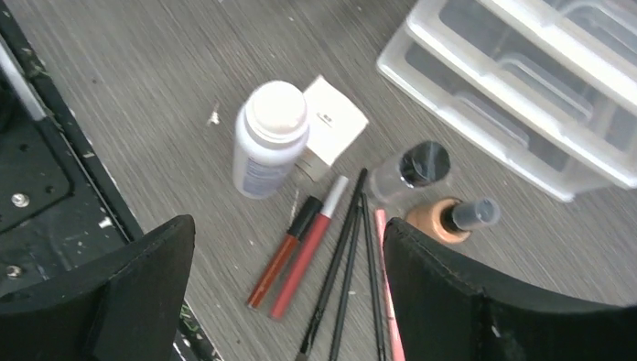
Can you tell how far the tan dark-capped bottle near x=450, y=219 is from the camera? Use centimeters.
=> Around 30.4 cm.
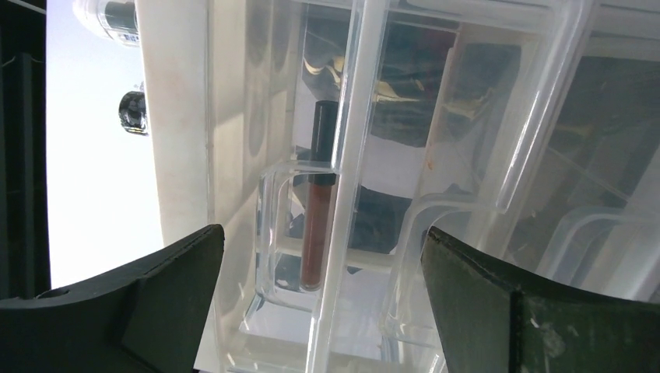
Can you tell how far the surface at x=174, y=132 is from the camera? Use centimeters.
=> Around 16.5 cm.
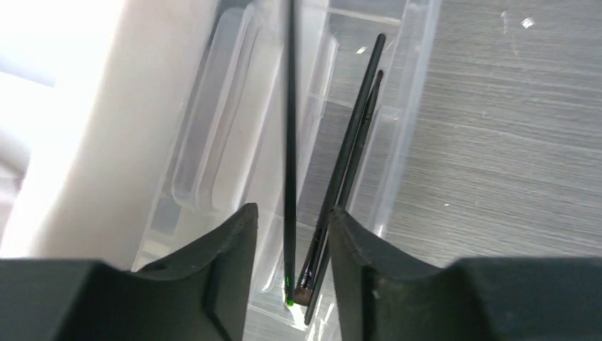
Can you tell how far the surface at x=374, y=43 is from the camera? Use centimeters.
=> Around 26.9 cm.
